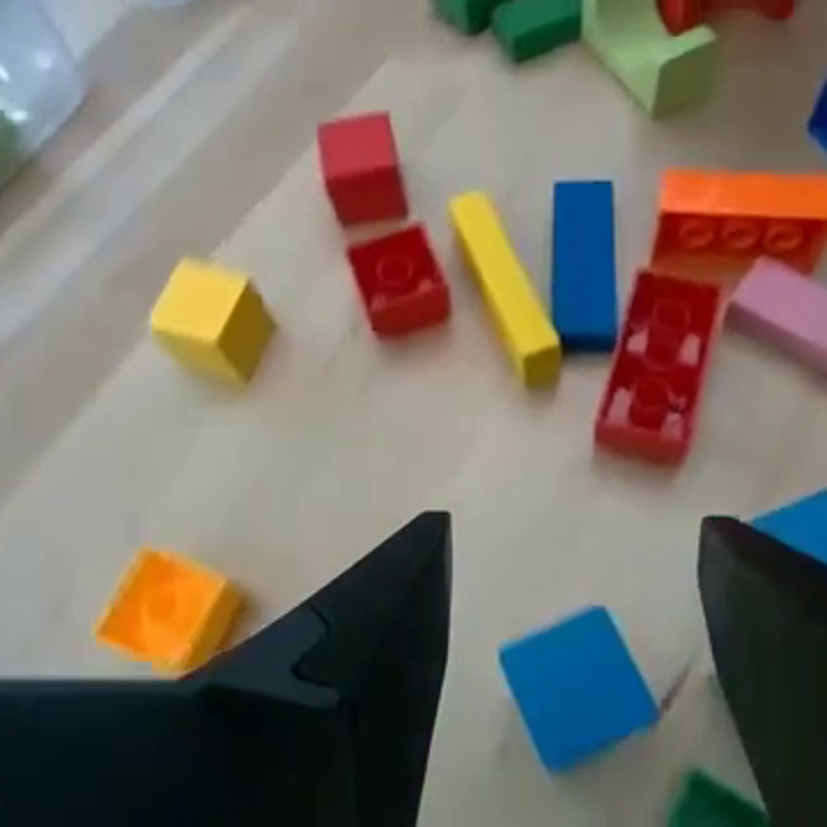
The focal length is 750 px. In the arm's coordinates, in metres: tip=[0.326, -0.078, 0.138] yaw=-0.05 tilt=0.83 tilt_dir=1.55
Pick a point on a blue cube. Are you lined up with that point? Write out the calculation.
Blue cube: pixel (577, 685)
Where the gripper would land if lowered straight down: (540, 653)
Offset right in the image ≈ 0.008 m
Offset up in the image ≈ -0.008 m
Image right, in the arm's axes = (cos(yaw), sin(yaw)) = (cos(-0.05), sin(-0.05)) = (0.999, -0.050)
Image up, in the arm's axes = (-sin(yaw), cos(yaw)) = (0.050, 0.999)
Move = offset right × image right + offset up × image up = 0.008 × (0.999, -0.050) + (-0.008) × (0.050, 0.999) = (0.008, -0.008) m
Target = tip + move = (0.326, -0.078) + (0.008, -0.008) = (0.334, -0.086) m
Length of the move = √(0.008² + (-0.008)²) = 0.011 m
Lined up (within 0.02 m)? 0.011 < 0.02, so yes
